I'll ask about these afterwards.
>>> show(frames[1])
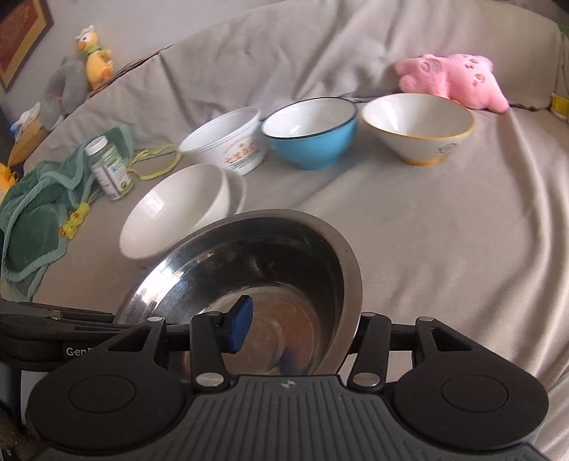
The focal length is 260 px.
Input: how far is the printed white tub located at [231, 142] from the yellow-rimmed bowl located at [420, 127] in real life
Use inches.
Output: 11.0
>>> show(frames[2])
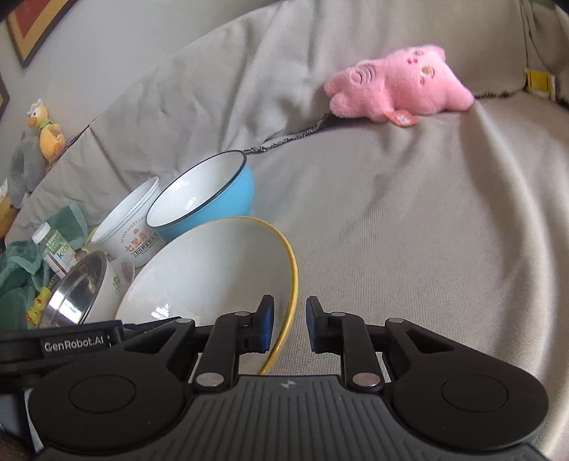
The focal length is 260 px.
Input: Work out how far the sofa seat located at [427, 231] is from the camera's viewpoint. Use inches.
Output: 7.8
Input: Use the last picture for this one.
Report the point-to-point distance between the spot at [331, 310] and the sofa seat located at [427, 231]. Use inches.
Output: 4.0
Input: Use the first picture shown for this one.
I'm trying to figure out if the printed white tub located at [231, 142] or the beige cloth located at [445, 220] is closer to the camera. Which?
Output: beige cloth
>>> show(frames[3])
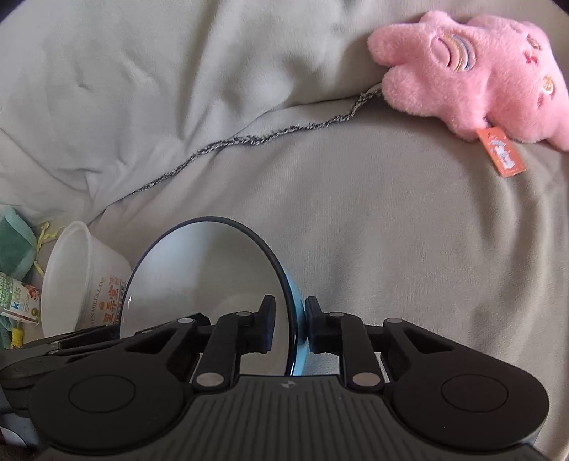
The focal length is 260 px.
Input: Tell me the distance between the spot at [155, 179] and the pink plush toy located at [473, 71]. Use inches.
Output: 15.2
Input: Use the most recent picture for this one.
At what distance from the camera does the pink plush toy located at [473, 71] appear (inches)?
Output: 6.0
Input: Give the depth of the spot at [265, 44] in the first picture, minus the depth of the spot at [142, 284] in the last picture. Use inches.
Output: 12.5
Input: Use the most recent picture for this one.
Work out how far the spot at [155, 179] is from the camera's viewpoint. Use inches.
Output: 12.7
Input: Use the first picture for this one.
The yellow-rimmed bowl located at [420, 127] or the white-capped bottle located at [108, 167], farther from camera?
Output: white-capped bottle
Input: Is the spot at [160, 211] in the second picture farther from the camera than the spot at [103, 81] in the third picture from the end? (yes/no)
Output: No
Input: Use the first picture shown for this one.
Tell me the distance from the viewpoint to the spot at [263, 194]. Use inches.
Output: 14.3
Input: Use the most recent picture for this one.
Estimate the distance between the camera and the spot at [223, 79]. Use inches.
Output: 9.5
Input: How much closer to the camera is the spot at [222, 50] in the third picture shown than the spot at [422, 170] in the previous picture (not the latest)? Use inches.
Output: 1.5
